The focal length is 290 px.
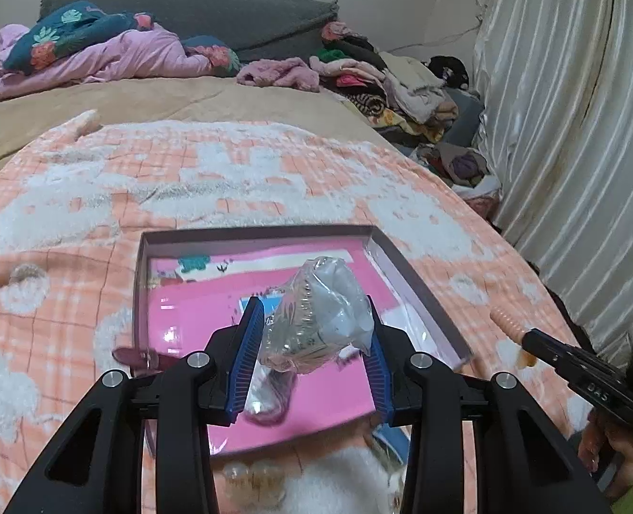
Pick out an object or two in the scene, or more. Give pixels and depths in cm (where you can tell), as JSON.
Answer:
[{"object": "shallow box", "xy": [257, 234], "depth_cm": 33.5}, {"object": "curtain", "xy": [569, 123]}, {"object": "clear plastic bag", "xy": [321, 313]}, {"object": "maroon strap", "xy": [137, 356], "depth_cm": 14.5}]

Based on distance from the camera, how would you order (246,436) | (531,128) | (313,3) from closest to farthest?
1. (246,436)
2. (531,128)
3. (313,3)

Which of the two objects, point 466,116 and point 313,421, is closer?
point 313,421

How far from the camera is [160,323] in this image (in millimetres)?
237

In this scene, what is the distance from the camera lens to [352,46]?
1462mm

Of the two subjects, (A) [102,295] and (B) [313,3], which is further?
(B) [313,3]

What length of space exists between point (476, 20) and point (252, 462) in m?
2.439

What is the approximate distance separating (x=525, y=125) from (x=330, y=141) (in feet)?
4.533

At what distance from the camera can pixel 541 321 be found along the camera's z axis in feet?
1.296

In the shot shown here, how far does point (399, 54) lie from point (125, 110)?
2.105 meters

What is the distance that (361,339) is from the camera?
0.102m

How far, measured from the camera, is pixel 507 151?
145.5cm

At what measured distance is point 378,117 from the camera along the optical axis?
1519 mm

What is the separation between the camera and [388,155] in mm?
757

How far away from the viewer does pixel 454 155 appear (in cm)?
147.4

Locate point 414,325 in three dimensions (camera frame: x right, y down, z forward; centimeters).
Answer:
(10.7, 7.5, 30.2)

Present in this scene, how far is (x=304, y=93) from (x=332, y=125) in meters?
0.502

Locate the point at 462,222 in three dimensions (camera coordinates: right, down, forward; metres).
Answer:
(0.318, -0.071, 0.576)
